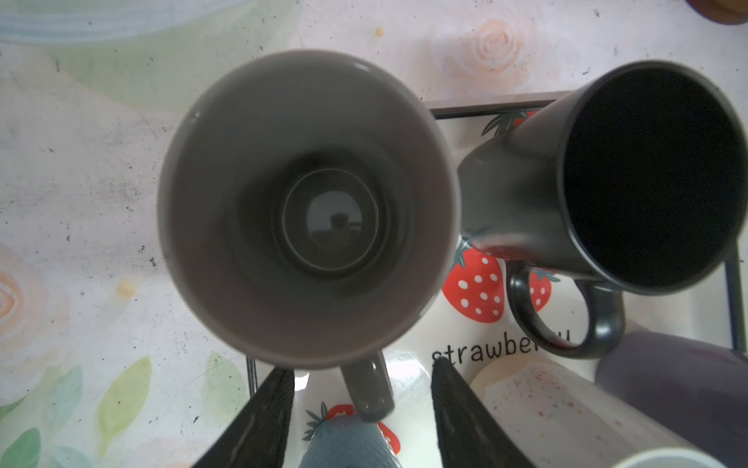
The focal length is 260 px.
The black cup @ (648,174) lies roughly 16.4 cm from the fingertips.
The light blue cup @ (348,445) is located 8.7 cm from the end effector's fingertips.
